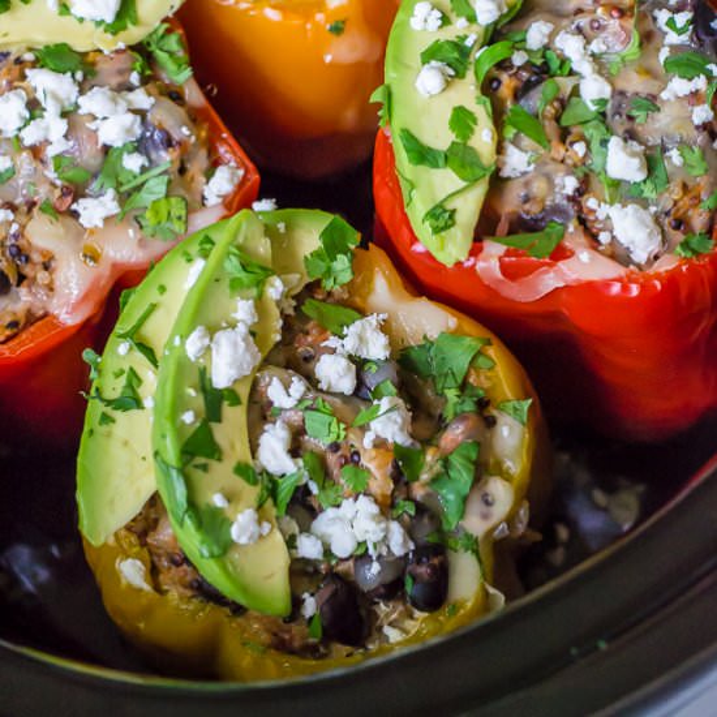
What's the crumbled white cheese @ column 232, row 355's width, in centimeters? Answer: Just about 0.9 cm.
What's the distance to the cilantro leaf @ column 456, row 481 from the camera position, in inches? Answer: Somewhere near 11.6 in.
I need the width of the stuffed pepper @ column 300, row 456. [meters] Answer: Probably around 0.085 m.
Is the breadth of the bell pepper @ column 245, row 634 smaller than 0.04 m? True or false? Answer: False
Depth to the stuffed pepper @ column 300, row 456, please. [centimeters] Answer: About 29.7 cm from the camera.
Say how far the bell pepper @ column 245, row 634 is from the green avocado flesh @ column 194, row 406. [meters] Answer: Roughly 0.045 m.
